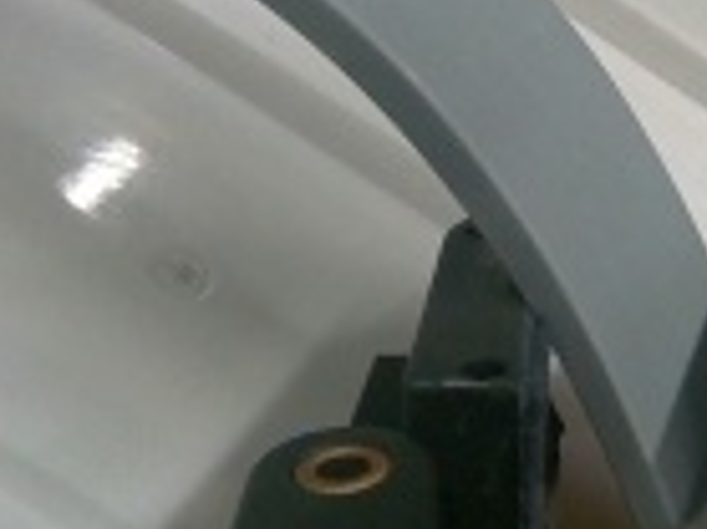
Taking depth into account, pixel (424, 48) and pixel (673, 99) are 9.7 cm apart.
Of the two, pixel (490, 353) and pixel (673, 99), the farther is pixel (673, 99).
The segment joining pixel (470, 322) and pixel (455, 378) has a length of 0.7 cm.
The distance between the lens and pixel (536, 246) is 7.7 cm.
The camera sees pixel (424, 48) at a depth of 8.0 cm.
Pixel (490, 353) and pixel (536, 246) are 0.8 cm apart.
Pixel (455, 378) has a depth from the camera of 7.3 cm.
